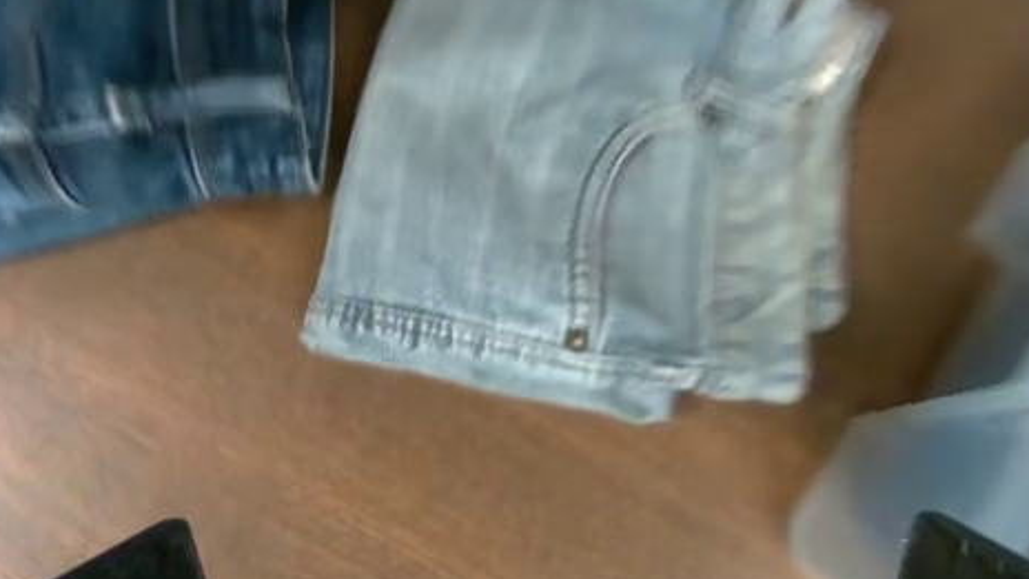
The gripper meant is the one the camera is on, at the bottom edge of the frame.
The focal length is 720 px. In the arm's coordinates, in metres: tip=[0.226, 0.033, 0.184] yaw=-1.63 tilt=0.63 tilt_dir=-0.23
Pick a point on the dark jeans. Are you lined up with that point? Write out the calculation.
Dark jeans: at (47, 54)
Where the gripper would land if it went straight down: (494, 464)
Gap right in the picture ≈ -0.156 m
Gap up in the picture ≈ 0.137 m
Picture right, in the arm's axes = (cos(yaw), sin(yaw)) = (cos(-1.63), sin(-1.63)) = (-0.059, -0.998)
Picture up, in the arm's axes = (-sin(yaw), cos(yaw)) = (0.998, -0.059)
Move = gap right × picture right + gap up × picture up = -0.156 × (-0.059, -0.998) + 0.137 × (0.998, -0.059) = (0.146, 0.148) m
Target = tip + move = (0.226, 0.033) + (0.146, 0.148) = (0.372, 0.181) m
Distance to move = √(0.146² + 0.148²) = 0.208 m
Lined up (within 0.02 m)? 0.208 ≥ 0.02, so no
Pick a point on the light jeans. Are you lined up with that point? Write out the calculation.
Light jeans: at (602, 165)
Where the gripper would land if it went straight down: (494, 464)
Gap right in the picture ≈ 0.037 m
Gap up in the picture ≈ 0.114 m
Picture right, in the arm's axes = (cos(yaw), sin(yaw)) = (cos(-1.63), sin(-1.63)) = (-0.059, -0.998)
Picture up, in the arm's axes = (-sin(yaw), cos(yaw)) = (0.998, -0.059)
Move = gap right × picture right + gap up × picture up = 0.037 × (-0.059, -0.998) + 0.114 × (0.998, -0.059) = (0.112, -0.044) m
Target = tip + move = (0.226, 0.033) + (0.112, -0.044) = (0.338, -0.011) m
Distance to move = √(0.112² + (-0.044)²) = 0.120 m
Lined up (within 0.02 m)? 0.120 ≥ 0.02, so no
